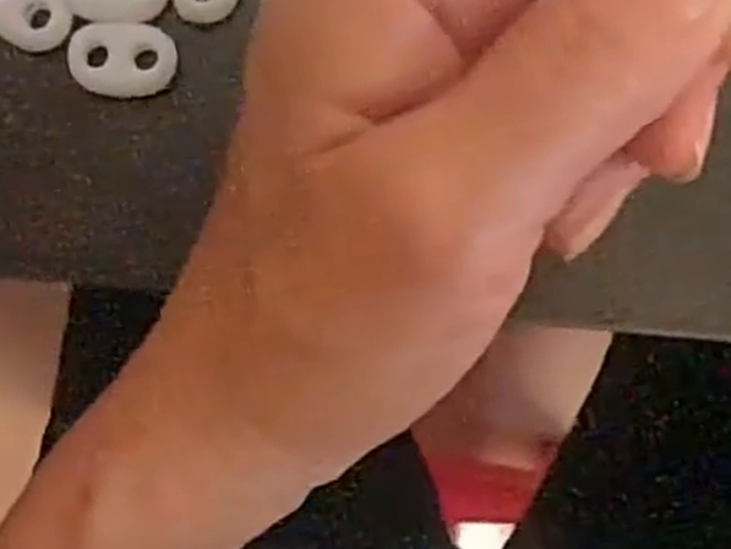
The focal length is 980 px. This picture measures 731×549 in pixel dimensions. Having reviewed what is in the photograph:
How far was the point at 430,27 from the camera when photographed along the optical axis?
137mm

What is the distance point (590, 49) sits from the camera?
0.425 ft

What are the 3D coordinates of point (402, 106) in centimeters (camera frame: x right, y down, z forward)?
(0.5, -2.3, 13.7)

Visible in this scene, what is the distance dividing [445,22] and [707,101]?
0.049m

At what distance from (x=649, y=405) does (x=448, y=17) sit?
293 mm

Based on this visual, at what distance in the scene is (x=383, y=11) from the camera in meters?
0.136

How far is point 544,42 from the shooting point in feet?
0.429

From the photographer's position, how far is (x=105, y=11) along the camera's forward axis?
0.201 m

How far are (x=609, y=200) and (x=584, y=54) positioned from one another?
4.9 cm

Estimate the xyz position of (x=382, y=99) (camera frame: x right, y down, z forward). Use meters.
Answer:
(0.002, -0.024, 0.137)

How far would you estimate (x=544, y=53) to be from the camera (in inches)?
5.13

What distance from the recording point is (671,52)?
137mm

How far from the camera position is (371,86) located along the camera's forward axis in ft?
0.447

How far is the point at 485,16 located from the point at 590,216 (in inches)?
1.93

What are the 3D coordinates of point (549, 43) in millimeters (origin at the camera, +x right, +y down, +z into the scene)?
(24, -30, 130)

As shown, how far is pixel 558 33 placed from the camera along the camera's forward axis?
13.1 centimetres

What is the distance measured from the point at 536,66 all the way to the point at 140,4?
0.104 m
